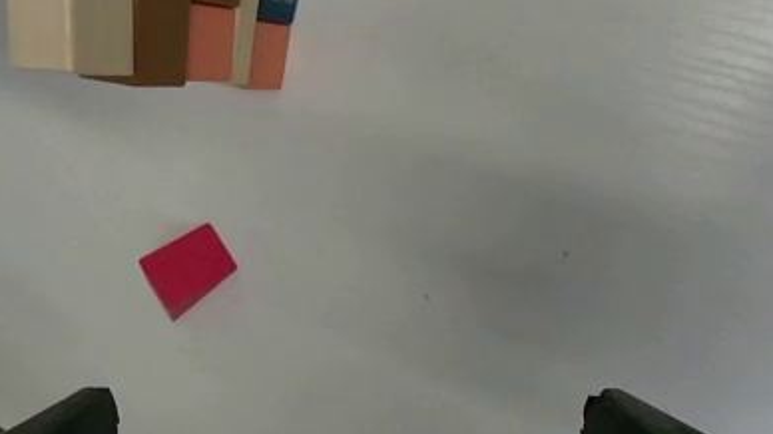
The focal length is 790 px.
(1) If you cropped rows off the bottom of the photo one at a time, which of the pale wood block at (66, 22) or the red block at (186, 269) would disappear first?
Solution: the red block
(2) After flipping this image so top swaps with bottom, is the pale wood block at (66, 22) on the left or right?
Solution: left
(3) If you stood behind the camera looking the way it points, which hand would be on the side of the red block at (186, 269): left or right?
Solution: left
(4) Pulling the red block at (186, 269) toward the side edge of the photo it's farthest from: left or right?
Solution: right
